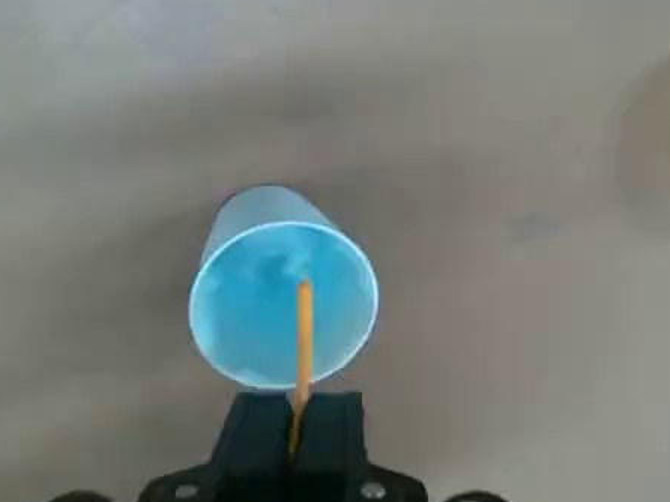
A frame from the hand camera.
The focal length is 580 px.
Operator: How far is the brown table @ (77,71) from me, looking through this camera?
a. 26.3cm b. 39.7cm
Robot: a
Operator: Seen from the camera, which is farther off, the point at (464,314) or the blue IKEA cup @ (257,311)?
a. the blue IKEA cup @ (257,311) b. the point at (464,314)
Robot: b
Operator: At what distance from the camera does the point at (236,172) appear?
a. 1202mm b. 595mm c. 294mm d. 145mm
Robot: c
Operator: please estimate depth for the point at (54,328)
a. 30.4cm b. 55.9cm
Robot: a
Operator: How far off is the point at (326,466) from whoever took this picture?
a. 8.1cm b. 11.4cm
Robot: b
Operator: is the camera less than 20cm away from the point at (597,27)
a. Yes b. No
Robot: b
